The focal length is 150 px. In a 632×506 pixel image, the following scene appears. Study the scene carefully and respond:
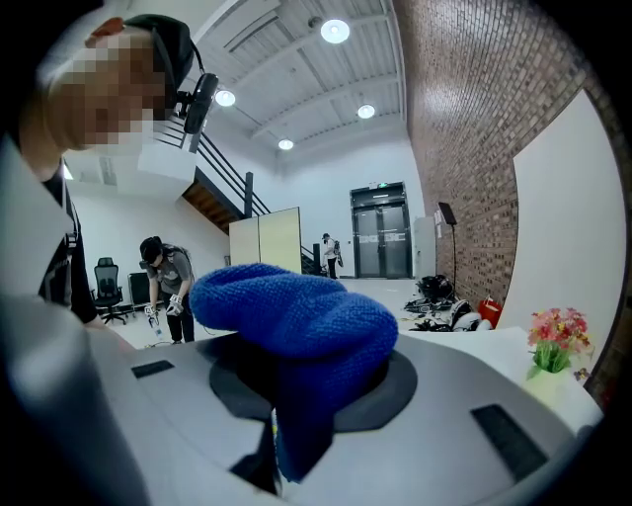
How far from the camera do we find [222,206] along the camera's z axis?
3.209 m

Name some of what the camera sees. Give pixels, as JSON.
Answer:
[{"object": "blue cloth", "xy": [296, 326]}]

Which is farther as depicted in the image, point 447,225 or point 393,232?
point 393,232

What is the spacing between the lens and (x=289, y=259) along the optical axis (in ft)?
8.073

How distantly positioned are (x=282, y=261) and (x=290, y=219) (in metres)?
0.723

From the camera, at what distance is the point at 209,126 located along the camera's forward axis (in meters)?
3.382

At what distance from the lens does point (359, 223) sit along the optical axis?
17.290 feet

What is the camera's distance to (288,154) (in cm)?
623.7

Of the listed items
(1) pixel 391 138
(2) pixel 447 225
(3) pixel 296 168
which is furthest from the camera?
(3) pixel 296 168

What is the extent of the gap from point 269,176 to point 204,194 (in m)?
3.554

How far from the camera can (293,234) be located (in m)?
2.416

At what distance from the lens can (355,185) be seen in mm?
5134

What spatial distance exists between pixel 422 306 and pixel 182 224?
5.544 m

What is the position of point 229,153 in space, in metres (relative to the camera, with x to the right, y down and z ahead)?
(-2.971, -3.277, 4.177)

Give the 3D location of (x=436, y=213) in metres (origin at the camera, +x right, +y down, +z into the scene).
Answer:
(2.967, -0.859, 3.011)

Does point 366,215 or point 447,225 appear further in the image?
point 366,215

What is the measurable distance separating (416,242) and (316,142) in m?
5.535

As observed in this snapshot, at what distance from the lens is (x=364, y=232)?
5211 mm
